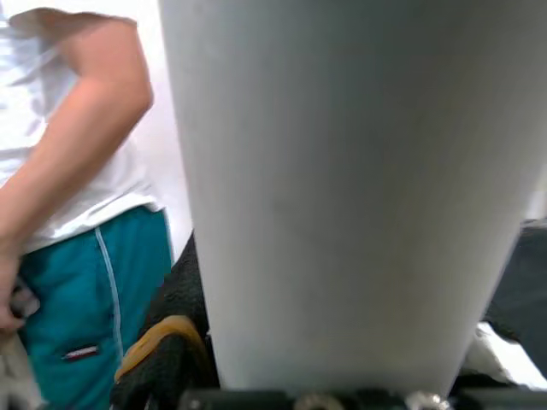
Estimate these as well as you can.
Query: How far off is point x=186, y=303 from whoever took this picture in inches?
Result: 2.6 inches
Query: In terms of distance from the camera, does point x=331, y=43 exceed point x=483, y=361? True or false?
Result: false
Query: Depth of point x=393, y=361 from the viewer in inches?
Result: 2.3 inches
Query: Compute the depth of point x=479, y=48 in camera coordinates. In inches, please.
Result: 1.4 inches
